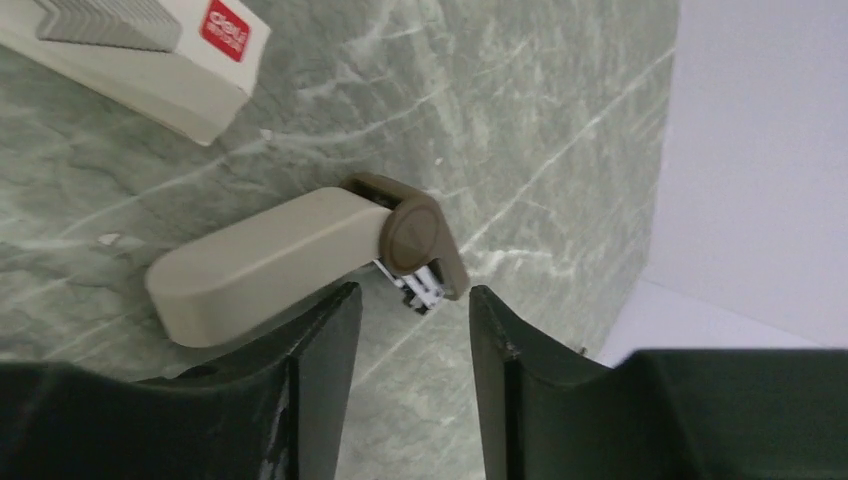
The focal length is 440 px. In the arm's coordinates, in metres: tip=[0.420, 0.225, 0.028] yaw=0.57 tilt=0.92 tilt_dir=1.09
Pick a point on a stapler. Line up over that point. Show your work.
Stapler: pixel (237, 275)
Where the gripper would land: (414, 292)
Gap right in the picture ≈ -0.057 m
Gap up in the picture ≈ 0.034 m
Picture right, in the arm's axes = (cos(yaw), sin(yaw)) = (cos(0.57), sin(0.57)) = (0.842, 0.540)
Picture up, in the arm's axes = (-sin(yaw), cos(yaw)) = (-0.540, 0.842)
Move = gap right * picture right + gap up * picture up = -0.057 * (0.842, 0.540) + 0.034 * (-0.540, 0.842) = (-0.066, -0.002) m
Target = tip + move = (0.420, 0.225) + (-0.066, -0.002) = (0.354, 0.223) m
Distance to move = sqrt((-0.066)^2 + (-0.002)^2) = 0.066 m
Lined up before moving (within 0.02 m)? 0.066 >= 0.02, so no
